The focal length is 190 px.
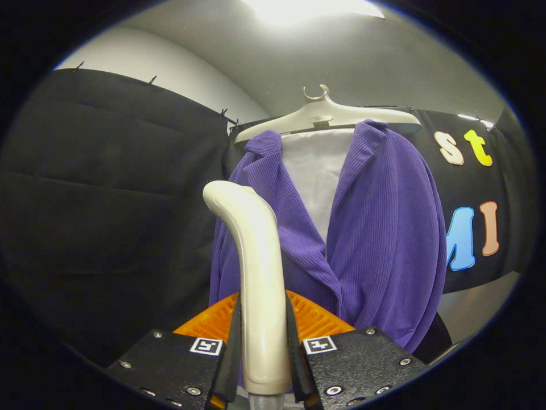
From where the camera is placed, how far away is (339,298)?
0.624ft

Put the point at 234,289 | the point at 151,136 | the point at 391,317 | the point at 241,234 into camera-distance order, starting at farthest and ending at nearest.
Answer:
the point at 151,136
the point at 234,289
the point at 391,317
the point at 241,234

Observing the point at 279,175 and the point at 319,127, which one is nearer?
the point at 279,175

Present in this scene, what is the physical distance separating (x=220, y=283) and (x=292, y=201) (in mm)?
204

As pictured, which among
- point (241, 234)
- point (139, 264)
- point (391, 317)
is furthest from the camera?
point (139, 264)

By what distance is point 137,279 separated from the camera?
0.563 metres

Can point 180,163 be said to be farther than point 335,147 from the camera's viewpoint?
Yes

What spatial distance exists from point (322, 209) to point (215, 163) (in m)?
0.923

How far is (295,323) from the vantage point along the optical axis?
81 millimetres

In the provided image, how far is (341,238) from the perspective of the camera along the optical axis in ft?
0.735

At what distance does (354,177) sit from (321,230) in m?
0.092

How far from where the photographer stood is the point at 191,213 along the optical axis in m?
0.828

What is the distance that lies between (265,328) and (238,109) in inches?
98.35

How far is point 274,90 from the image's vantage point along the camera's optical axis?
2.207 meters

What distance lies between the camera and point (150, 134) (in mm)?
695

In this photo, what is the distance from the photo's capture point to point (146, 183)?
66.5 centimetres

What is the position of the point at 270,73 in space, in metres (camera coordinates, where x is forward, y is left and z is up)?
(1.834, -0.004, 1.970)

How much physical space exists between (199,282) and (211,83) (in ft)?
7.442

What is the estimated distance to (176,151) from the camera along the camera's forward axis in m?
0.815

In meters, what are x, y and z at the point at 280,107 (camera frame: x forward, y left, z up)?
(2.646, -0.148, 1.821)

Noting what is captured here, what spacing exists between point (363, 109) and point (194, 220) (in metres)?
0.833

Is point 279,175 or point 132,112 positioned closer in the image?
point 279,175

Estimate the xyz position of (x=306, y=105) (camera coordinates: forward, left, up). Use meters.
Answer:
(0.334, -0.074, 0.238)
